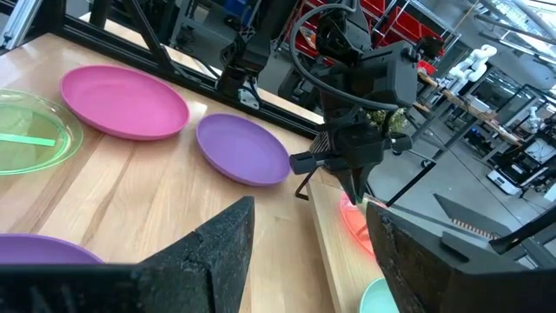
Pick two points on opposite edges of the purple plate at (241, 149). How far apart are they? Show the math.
Real size ≈ 18.6 cm
Edge pixels: (197, 126), (286, 174)
Size in the image = √((286 - 197)² + (174 - 126)²) = 101 px
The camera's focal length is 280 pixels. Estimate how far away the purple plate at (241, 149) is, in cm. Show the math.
Distance from the camera = focal length × real size / size in the image = 280 × 18.6 / 101 = 51.6 cm
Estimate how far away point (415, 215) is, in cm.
240.4
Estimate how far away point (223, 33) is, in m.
2.676
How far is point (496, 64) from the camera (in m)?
4.269
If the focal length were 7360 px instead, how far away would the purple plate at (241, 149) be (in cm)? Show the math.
Distance from the camera = focal length × real size / size in the image = 7360 × 18.6 / 101 = 1355.4 cm
